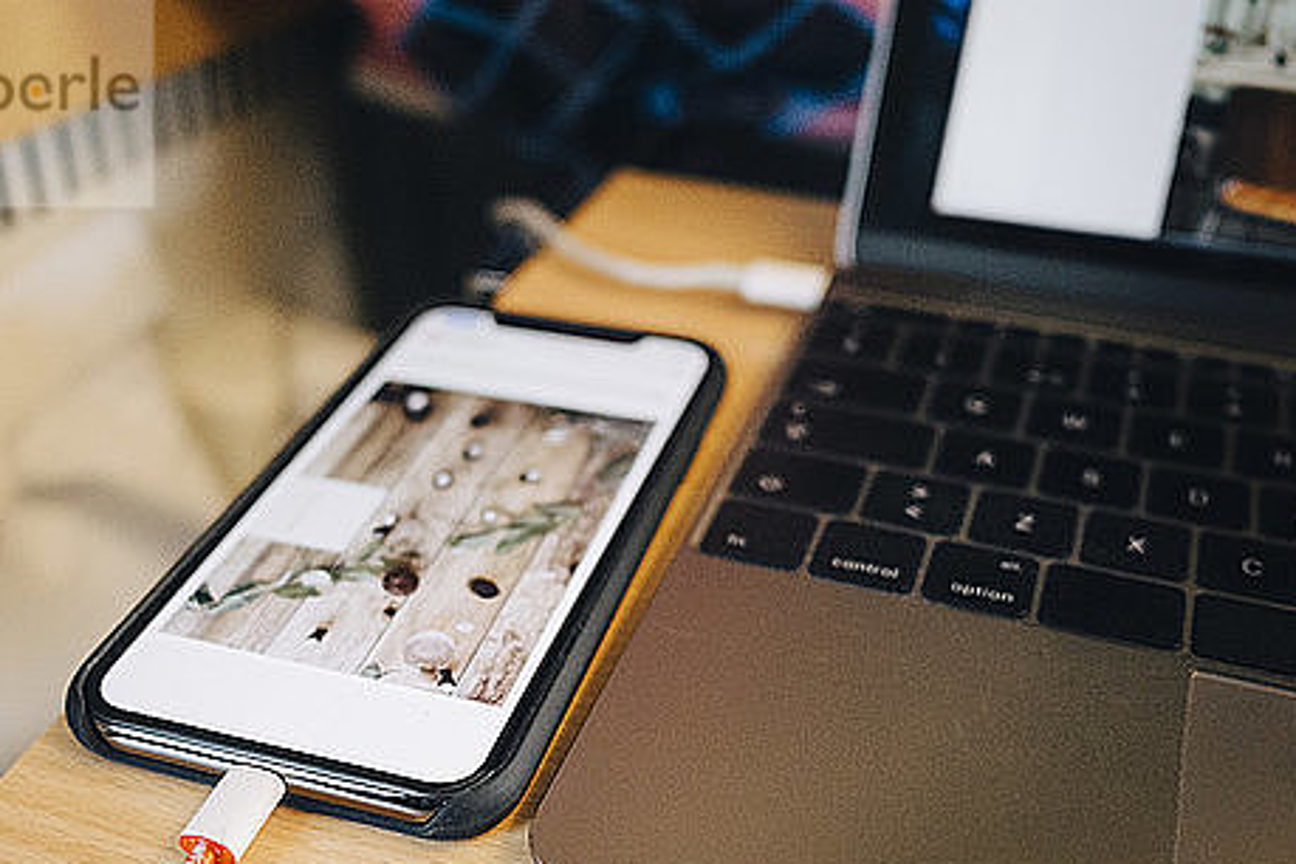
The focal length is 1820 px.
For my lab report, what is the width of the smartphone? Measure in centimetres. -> The smartphone: about 7.8cm.
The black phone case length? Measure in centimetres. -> Around 12.8cm, longest side.
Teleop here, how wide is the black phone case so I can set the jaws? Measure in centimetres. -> 7.8cm, roughly.
